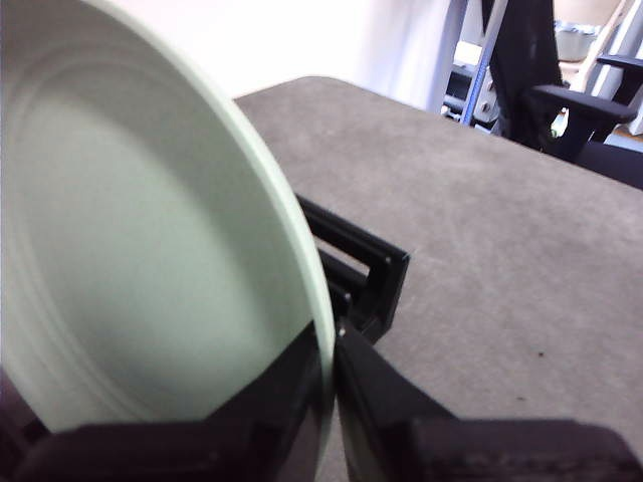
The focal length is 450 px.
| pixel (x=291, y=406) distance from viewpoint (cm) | 8.4 |
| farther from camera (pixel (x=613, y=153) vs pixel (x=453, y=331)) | pixel (x=613, y=153) |
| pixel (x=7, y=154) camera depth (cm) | 16.5 |
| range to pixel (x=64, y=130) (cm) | 15.4 |
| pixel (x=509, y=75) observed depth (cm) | 122.5 |
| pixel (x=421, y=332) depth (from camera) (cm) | 37.8 |
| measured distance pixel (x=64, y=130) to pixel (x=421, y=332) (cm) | 30.1 |
